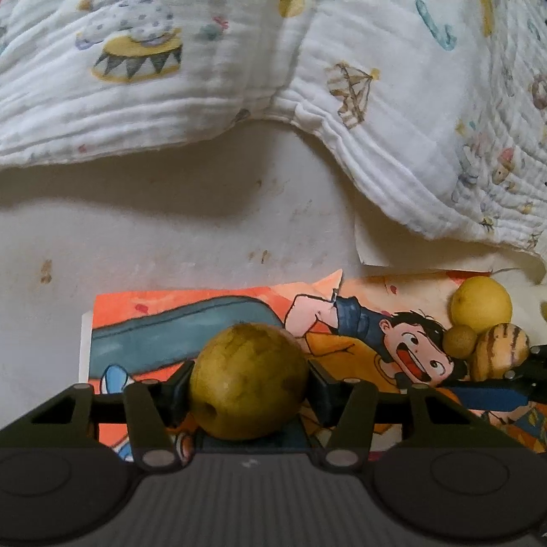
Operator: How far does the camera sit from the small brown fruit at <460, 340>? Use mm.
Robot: About 190 millimeters
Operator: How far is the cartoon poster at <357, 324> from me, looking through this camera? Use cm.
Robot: About 21.5 centimeters
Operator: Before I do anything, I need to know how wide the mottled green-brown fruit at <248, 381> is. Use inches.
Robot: About 1.9 inches
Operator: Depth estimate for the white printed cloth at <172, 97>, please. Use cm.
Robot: About 10.1 centimeters
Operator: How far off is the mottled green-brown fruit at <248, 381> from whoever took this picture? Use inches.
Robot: About 4.5 inches
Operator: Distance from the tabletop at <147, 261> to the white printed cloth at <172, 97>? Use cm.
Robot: About 11.2 centimeters
